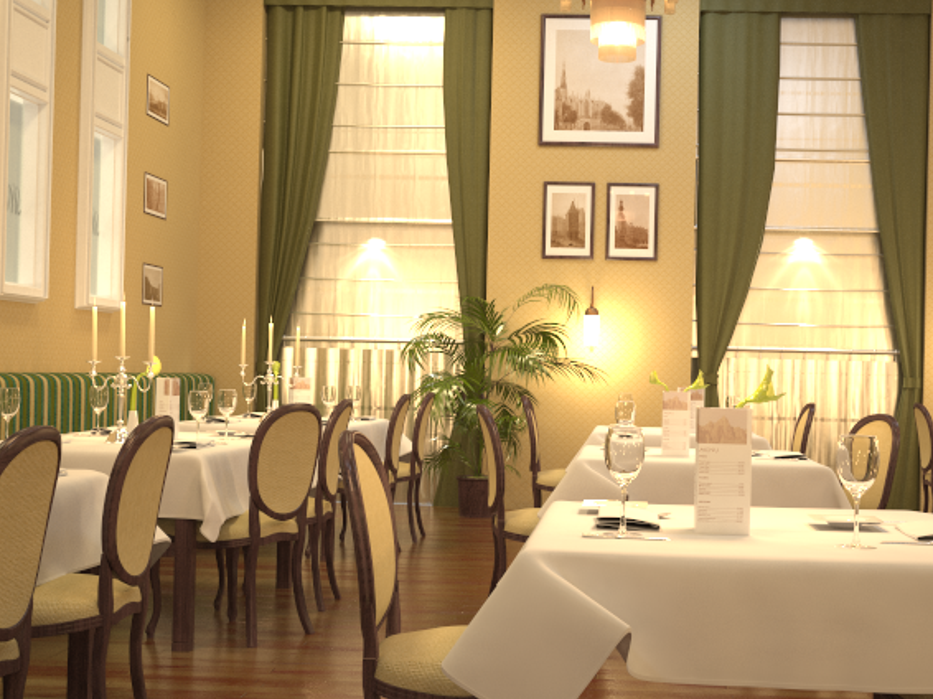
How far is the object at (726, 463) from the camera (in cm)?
320.1
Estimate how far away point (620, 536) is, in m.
3.04
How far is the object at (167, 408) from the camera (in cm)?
663.6
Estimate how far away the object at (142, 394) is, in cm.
642.9
